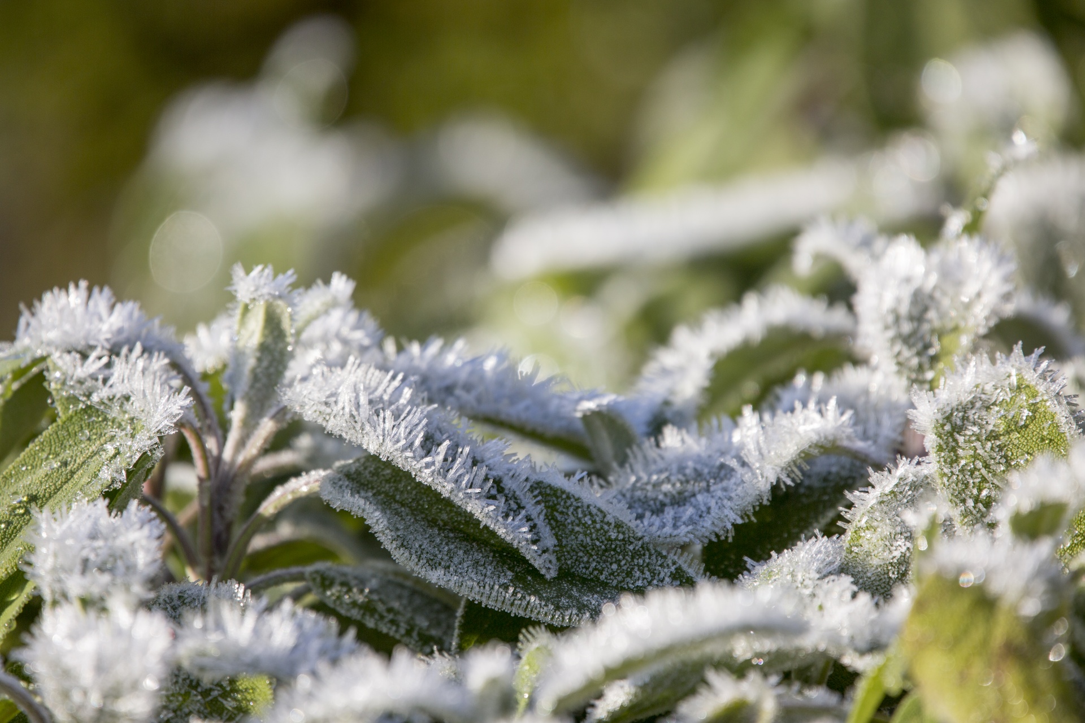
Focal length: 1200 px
Q1. Quick one: depth of the green leaf at (456,545)?
[A] 17.2cm
[B] 8.9cm
[C] 4.6cm
A1. A

